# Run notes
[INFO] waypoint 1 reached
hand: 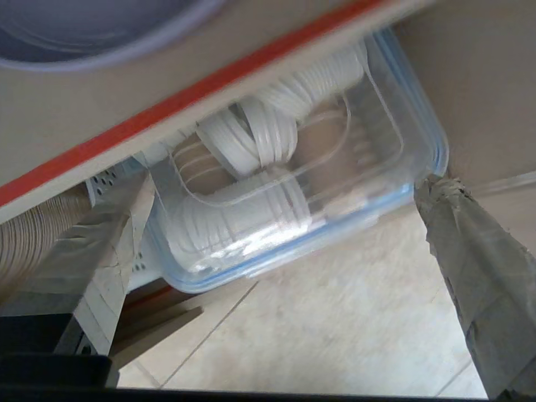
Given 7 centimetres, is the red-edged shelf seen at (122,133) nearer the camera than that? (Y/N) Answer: N
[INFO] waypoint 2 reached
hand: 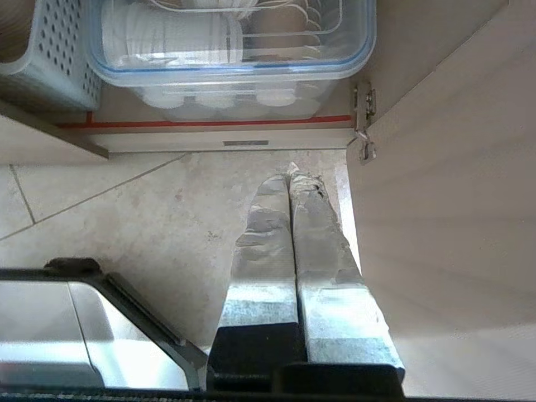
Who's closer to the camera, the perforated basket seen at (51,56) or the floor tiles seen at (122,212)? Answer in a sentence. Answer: Looking at the perforated basket seen at (51,56) and the floor tiles seen at (122,212), what sits nearer the lens is the perforated basket.
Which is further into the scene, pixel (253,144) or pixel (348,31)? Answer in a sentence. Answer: Out of pixel (253,144) and pixel (348,31), the one further from the camera is pixel (253,144).
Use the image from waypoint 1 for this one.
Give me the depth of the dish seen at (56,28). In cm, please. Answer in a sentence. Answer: The distance from the camera to the dish seen at (56,28) is 18.5 centimetres.
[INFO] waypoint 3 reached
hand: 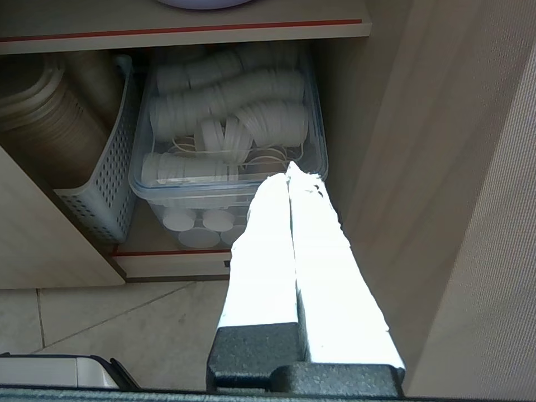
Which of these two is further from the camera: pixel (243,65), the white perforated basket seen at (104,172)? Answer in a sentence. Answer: Ranking pixel (243,65) and the white perforated basket seen at (104,172) by depth, the farther comes out as pixel (243,65).
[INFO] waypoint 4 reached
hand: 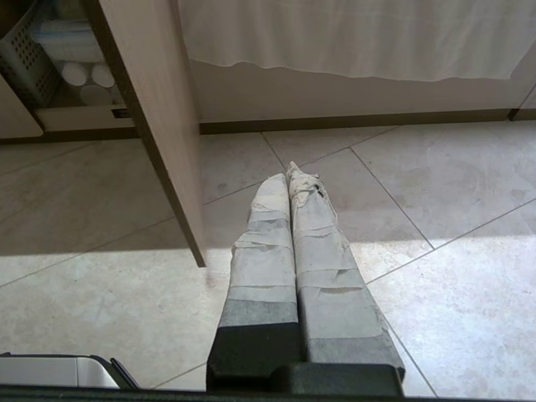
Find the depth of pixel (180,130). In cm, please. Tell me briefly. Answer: The camera sees pixel (180,130) at a depth of 62.6 centimetres.
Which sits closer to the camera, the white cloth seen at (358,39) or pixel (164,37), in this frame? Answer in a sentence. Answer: Of the white cloth seen at (358,39) and pixel (164,37), the one in front from the camera's view is pixel (164,37).
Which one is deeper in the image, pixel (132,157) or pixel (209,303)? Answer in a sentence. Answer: When pixel (209,303) and pixel (132,157) are compared by camera distance, the farther is pixel (132,157).
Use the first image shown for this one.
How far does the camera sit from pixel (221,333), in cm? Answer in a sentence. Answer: The distance from the camera to pixel (221,333) comes out to 67.7 centimetres.
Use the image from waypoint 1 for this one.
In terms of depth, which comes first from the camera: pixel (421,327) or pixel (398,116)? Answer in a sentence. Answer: Out of pixel (421,327) and pixel (398,116), closest to the camera is pixel (398,116).
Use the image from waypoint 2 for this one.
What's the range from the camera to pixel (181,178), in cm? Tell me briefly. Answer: The camera sees pixel (181,178) at a depth of 68.6 centimetres.
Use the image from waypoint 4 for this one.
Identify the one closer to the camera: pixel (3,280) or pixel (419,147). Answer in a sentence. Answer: Weighing pixel (3,280) against pixel (419,147) for camera distance, the nearer is pixel (3,280).
